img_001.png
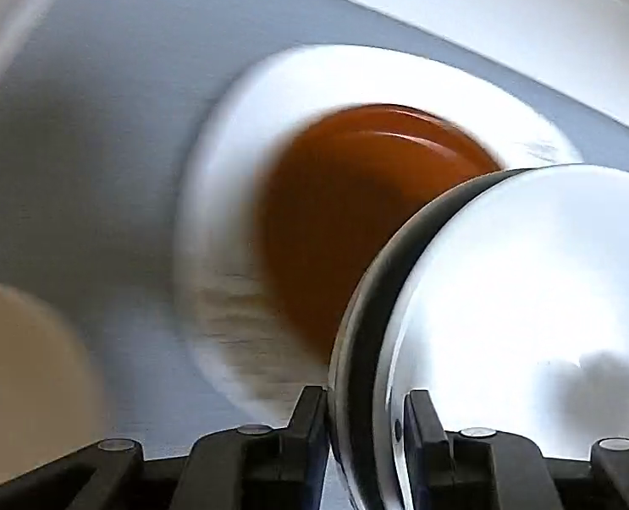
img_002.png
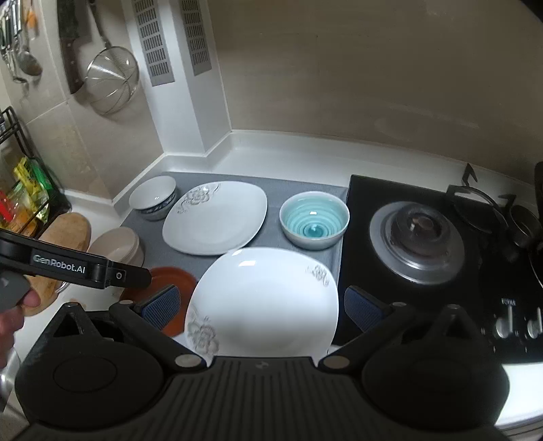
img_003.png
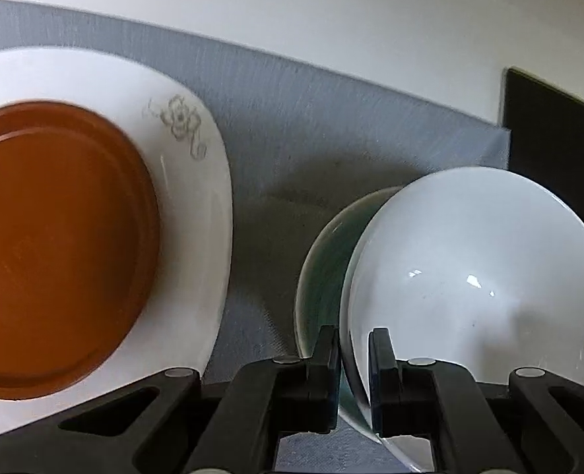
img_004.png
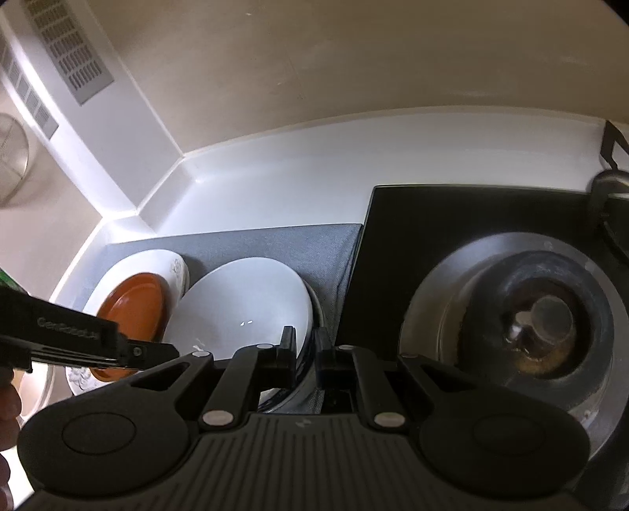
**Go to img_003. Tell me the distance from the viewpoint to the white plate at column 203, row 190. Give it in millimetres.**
227 millimeters from the camera.

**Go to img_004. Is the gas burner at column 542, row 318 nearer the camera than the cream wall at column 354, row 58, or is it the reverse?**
Going with the gas burner.

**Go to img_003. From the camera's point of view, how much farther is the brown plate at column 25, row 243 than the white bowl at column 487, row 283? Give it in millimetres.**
That's about 46 millimeters.

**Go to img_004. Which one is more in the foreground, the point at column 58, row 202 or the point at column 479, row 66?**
Should be the point at column 479, row 66.

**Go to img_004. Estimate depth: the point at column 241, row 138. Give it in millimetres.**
Maybe 427 millimeters.

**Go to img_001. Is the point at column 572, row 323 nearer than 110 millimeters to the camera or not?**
No.

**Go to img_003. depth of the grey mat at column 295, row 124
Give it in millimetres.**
It's roughly 274 millimeters from the lens.

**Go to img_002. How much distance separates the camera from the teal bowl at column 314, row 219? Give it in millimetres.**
Its depth is about 471 millimeters.

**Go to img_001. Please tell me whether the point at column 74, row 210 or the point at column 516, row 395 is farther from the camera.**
That would be the point at column 74, row 210.

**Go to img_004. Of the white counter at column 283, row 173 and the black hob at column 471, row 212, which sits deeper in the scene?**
The farther one is the white counter.

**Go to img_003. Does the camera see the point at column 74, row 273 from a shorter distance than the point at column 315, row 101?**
Yes.

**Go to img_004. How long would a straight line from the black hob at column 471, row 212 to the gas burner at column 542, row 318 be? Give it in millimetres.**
That's roughly 144 millimeters.

